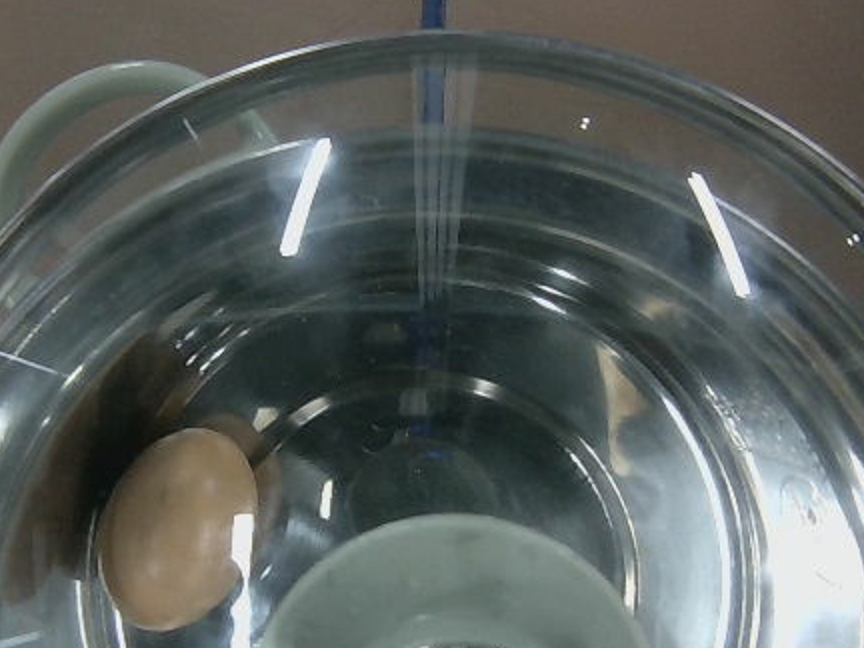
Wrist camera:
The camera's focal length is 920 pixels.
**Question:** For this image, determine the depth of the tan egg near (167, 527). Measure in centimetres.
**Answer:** 24.8

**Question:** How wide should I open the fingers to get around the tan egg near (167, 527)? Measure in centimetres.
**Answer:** 4.1

